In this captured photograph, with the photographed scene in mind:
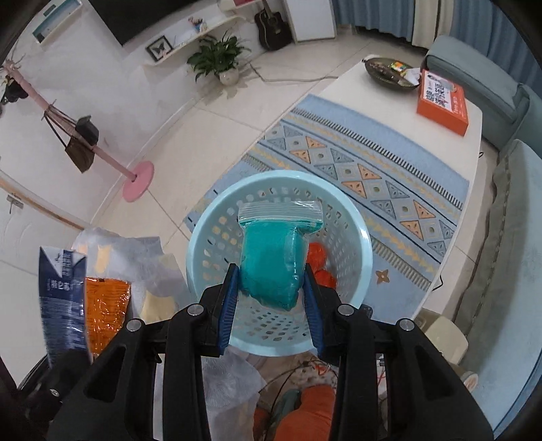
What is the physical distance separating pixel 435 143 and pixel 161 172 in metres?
1.637

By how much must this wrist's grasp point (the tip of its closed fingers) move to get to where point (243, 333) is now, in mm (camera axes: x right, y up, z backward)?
(-40, -126, -139)

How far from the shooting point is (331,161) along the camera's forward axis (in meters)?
0.598

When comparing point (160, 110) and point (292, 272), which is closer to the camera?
point (292, 272)

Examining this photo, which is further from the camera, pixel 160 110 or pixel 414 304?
pixel 160 110

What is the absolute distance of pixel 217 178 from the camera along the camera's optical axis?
3.959ft

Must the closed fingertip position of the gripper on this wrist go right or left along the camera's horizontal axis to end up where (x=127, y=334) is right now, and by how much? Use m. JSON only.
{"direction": "left", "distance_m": 0.055}

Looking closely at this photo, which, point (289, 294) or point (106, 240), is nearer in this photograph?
point (289, 294)

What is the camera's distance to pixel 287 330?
0.299 metres

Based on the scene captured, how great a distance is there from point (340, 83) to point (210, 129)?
1.023 meters

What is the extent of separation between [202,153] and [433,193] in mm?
1330

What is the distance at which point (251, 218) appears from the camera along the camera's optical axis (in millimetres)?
117

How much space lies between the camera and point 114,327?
17.7 centimetres

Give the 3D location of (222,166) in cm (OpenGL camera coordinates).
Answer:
(-29.6, 33.3, -123.5)

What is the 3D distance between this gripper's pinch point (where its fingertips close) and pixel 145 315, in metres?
0.190

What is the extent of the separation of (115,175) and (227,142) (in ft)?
3.504

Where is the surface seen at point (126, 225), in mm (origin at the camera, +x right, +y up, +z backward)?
(-1089, -36, -1306)

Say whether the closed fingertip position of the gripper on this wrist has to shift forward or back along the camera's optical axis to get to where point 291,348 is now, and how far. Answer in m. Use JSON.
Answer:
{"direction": "forward", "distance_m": 0.095}

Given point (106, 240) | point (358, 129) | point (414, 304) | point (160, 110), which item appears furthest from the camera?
point (160, 110)

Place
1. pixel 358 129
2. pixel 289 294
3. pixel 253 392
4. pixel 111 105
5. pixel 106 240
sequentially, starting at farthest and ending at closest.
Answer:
pixel 111 105, pixel 358 129, pixel 106 240, pixel 253 392, pixel 289 294

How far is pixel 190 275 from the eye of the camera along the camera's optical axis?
11.50 inches

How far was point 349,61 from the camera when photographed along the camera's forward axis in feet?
4.558

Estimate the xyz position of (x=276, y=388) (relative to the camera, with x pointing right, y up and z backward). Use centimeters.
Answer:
(2.4, -71.3, -67.4)

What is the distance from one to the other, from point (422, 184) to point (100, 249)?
2.582 ft

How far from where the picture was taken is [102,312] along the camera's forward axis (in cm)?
18.1

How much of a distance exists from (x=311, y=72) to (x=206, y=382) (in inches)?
76.51

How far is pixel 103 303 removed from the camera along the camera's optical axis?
19.0 centimetres
